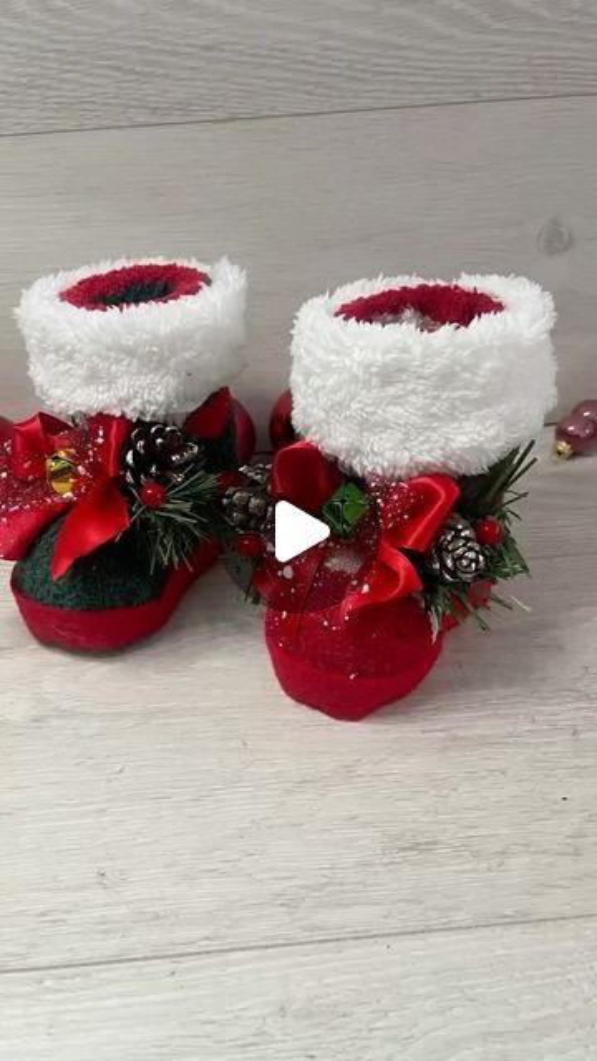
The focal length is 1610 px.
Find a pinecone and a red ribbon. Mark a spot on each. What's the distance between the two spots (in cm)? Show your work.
Pinecone: at (158, 453), depth ≈ 59.4 cm
Red ribbon: at (397, 519), depth ≈ 55.9 cm
Difference in the image plane ≈ 8.9 cm
Depth difference = 59.4 - 55.9 = 3.5 cm
Straight-line distance = √(difference in the image plane² + depth difference²) = √(8.9² + 3.5²) = 9.6 cm
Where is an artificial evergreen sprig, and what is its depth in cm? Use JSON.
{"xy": [495, 556], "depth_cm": 57.0}
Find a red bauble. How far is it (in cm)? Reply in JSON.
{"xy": [244, 433], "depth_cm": 71.0}
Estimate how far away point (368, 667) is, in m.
0.564
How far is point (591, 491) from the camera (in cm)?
71.9
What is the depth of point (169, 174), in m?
0.694
